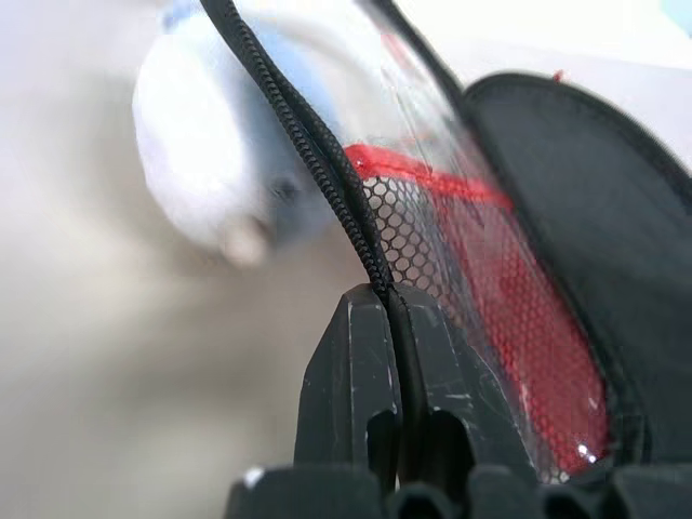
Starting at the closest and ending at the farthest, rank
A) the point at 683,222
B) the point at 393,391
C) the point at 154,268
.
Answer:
the point at 393,391 → the point at 154,268 → the point at 683,222

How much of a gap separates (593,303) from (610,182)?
0.101m

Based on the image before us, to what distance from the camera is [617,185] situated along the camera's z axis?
255mm

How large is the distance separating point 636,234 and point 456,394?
0.228m

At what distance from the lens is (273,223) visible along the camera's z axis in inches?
4.73

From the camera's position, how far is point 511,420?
6.2 cm

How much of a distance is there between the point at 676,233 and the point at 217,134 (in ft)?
0.846

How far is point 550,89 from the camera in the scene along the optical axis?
291 millimetres

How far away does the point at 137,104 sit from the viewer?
4.85 inches

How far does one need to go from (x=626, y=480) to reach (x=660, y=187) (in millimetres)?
276

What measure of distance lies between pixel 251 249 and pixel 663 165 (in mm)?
283

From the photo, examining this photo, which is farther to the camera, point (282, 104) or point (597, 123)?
point (597, 123)

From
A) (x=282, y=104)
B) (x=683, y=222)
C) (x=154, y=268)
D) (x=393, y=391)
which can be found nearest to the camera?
(x=393, y=391)

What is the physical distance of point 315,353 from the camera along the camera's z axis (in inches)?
2.87

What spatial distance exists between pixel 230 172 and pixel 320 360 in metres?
0.067

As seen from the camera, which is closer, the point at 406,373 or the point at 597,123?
the point at 406,373

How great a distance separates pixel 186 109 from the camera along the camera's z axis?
116 millimetres

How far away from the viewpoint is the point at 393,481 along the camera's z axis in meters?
0.063

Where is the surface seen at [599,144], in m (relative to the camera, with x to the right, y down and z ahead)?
(0.163, -0.075, 0.271)

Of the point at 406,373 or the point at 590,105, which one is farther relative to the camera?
the point at 590,105

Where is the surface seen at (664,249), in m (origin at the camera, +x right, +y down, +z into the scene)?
(0.176, -0.007, 0.232)

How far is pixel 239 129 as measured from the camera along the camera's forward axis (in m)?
0.116

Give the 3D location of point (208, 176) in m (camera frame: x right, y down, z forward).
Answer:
(-0.037, -0.023, 0.116)
